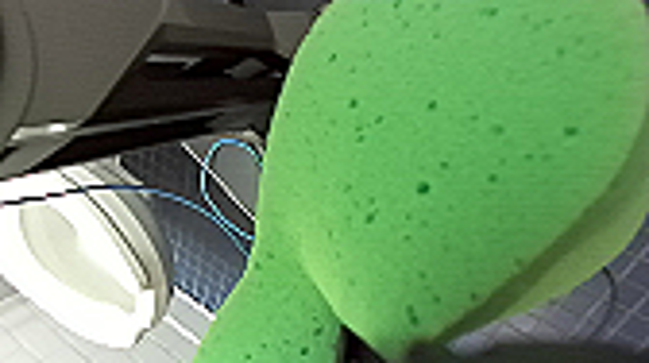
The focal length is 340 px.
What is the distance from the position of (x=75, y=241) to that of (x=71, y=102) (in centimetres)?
87.2

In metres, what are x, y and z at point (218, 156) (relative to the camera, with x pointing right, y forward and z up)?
(-0.166, 0.577, 0.048)

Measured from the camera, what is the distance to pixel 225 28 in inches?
9.57

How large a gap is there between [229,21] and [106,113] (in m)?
0.128

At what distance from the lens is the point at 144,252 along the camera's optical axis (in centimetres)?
63.4

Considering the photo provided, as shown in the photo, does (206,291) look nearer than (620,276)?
No

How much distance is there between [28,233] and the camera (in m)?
0.781

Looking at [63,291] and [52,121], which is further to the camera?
[63,291]

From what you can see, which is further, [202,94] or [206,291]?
[206,291]

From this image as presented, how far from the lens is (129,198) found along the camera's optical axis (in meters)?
0.626

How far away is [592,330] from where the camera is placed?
0.681 meters

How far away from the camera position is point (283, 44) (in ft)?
0.994

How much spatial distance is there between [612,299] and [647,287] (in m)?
0.058

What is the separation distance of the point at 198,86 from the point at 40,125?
96mm

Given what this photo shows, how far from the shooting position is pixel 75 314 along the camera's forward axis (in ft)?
2.551

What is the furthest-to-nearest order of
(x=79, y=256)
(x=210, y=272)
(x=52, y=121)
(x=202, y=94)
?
(x=210, y=272), (x=79, y=256), (x=202, y=94), (x=52, y=121)

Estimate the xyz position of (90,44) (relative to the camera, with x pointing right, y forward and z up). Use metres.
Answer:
(-0.100, 0.149, 0.062)

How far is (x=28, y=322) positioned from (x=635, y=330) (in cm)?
160.8

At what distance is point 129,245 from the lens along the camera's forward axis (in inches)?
24.47

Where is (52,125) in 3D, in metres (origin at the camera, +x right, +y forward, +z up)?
(-0.109, 0.139, 0.025)

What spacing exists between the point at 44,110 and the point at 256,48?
0.580 ft

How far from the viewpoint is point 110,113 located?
0.164 metres

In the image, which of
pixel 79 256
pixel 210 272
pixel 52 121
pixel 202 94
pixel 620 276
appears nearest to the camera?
pixel 52 121
